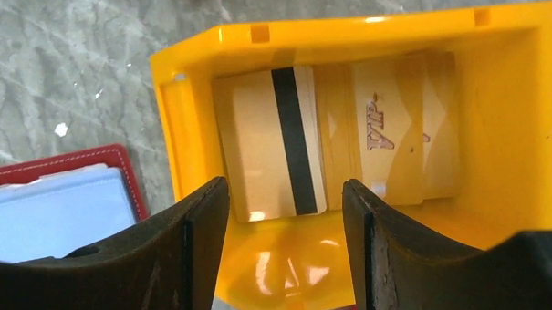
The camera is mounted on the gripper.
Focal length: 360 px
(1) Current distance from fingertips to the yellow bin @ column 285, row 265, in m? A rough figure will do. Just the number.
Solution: 0.05
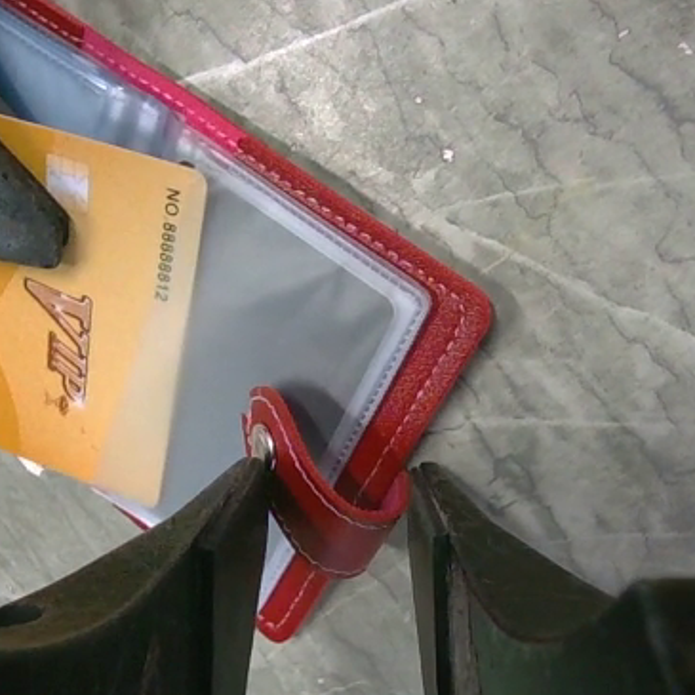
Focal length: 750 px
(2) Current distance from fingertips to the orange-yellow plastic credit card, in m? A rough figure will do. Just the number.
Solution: 0.07
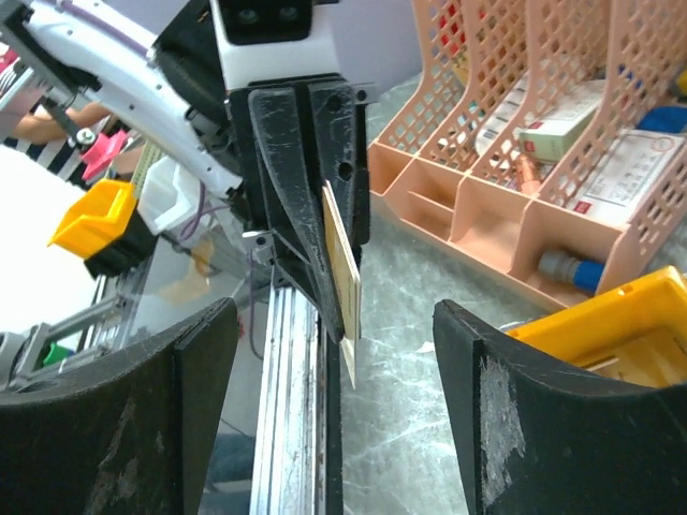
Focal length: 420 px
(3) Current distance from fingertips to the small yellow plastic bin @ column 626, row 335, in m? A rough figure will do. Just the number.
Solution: 0.31
